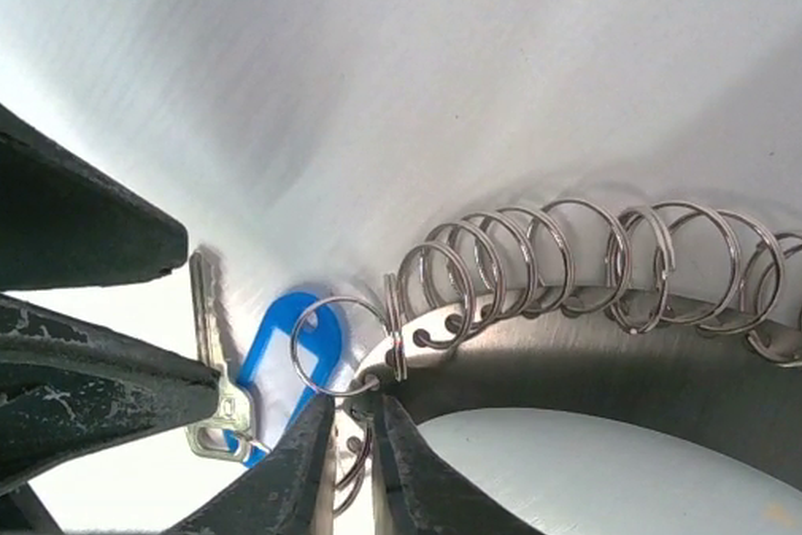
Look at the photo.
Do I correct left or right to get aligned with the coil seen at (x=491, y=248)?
right
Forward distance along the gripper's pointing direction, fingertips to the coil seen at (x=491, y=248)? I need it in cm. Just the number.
1.7
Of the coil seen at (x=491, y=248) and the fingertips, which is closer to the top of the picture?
The coil seen at (x=491, y=248)
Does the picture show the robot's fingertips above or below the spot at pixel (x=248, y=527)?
Above
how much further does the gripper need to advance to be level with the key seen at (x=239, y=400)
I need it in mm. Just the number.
13
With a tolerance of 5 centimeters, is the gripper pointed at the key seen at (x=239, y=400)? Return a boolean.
True
